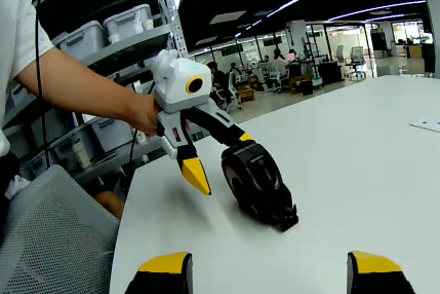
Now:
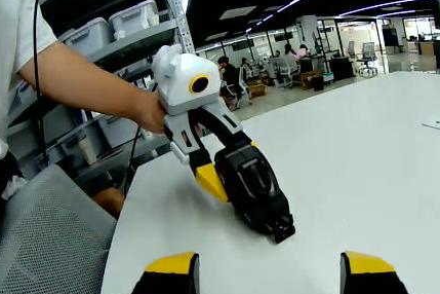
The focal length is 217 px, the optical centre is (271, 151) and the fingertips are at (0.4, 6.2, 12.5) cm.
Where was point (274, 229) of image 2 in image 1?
[280, 219]
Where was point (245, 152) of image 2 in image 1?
[252, 149]
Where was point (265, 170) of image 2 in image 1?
[270, 164]
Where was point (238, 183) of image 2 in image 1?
[247, 177]
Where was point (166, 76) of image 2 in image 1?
[164, 77]
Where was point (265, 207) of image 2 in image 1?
[270, 199]
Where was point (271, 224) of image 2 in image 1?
[276, 214]
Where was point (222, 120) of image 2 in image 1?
[215, 117]
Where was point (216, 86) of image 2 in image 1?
[209, 88]
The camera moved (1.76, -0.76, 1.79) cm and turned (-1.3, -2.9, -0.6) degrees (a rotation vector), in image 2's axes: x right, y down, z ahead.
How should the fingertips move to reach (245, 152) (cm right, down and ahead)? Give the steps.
In image 1: (252, 149)
Lens distortion: small
Corrected for the turn = (252, 149) rotated by (1.3, 2.9, 0.6) degrees = (263, 144)
Disparity in x = 263 - 245 = 18 px
Pixels from centre = 263 - 271 = -8 px
Depth = (focal length * move right - pixels from centre * move ahead) / disparity = (217 * 1.76 - (-8) * 1.79) / 18 = (381.92 - (-14.32)) / 18 = 396.24 / 18 = 22.0 cm
Right of the camera = (x - centre x) * depth / focal length = (245 - 271) * 22.0 / 217 = -2.6 cm
Down from the camera = (y - centre y) * depth / focal length = (152 - 151) * 22.0 / 217 = 0.1 cm
From the fingertips = (right, down, depth) - fingertips = (-2.6, 0.1, 22.0) - (0.4, 6.2, 12.5) = (-3.0, -6.1, 9.5) cm
Between the fingers? no
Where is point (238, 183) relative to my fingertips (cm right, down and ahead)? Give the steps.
In image 1: (247, 177)
Lens distortion: small
Corrected for the turn = (247, 177) rotated by (1.3, 2.9, 0.6) degrees = (258, 172)
Disparity in x = 258 - 238 = 20 px
Pixels from centre = 258 - 271 = -13 px
Depth = (focal length * move right - pixels from centre * move ahead) / disparity = (217 * 1.76 - (-13) * 1.79) / 20 = (381.92 - (-23.27)) / 20 = 405.19 / 20 = 20.3 cm
Right of the camera = (x - centre x) * depth / focal length = (238 - 271) * 20.3 / 217 = -3.1 cm
Down from the camera = (y - centre y) * depth / focal length = (183 - 151) * 20.3 / 217 = 3.0 cm
From the fingertips = (right, down, depth) - fingertips = (-3.1, 3.0, 20.3) - (0.4, 6.2, 12.5) = (-3.5, -3.2, 7.8) cm
Between the fingers? no
